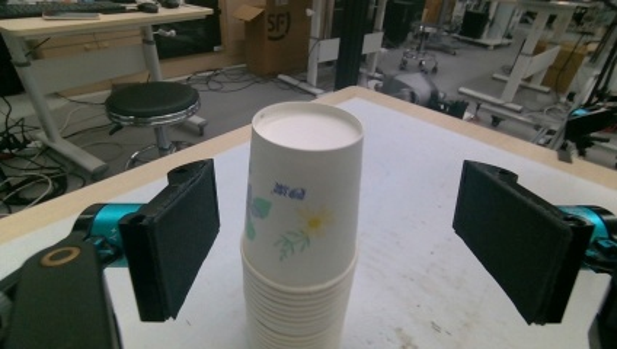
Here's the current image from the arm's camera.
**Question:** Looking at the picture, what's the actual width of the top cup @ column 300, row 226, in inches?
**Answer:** 2.1 in

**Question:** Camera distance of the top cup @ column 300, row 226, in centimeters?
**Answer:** 14.6 cm

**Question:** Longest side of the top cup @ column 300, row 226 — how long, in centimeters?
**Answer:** 9.7 cm

